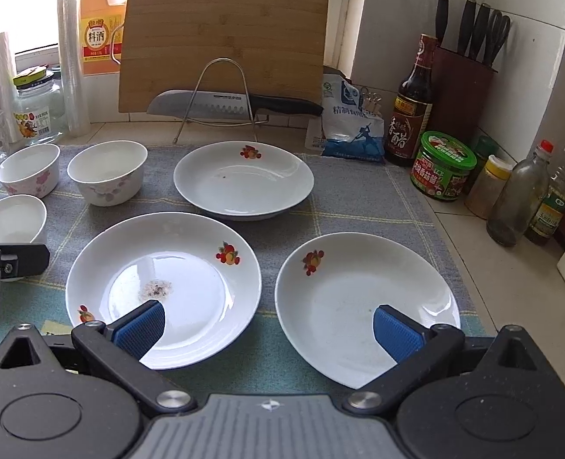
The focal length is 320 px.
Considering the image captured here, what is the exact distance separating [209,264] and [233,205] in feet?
0.349

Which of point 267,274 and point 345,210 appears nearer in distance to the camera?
point 267,274

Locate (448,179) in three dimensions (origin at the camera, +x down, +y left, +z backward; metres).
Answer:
(-0.079, -0.266, -0.466)

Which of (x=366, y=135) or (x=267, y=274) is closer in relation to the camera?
(x=267, y=274)

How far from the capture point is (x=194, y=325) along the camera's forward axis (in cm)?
26.9

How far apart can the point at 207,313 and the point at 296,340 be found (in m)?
0.084

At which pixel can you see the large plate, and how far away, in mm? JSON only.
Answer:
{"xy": [164, 284], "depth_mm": 297}

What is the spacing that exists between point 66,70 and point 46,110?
3.28 inches

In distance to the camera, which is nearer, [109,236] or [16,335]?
[16,335]

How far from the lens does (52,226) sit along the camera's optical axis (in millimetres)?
338

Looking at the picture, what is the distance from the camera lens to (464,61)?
44.1 centimetres

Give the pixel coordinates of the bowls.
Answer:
(107, 178)

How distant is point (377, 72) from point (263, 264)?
46.1cm

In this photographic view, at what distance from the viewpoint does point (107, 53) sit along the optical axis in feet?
1.640

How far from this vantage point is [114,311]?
26.4cm

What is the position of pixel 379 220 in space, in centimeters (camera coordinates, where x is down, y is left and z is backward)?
(-1.2, -13.2, -42.7)

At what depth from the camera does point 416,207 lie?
464 millimetres

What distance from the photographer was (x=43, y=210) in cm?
28.6

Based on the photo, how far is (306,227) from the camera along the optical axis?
1.304 ft
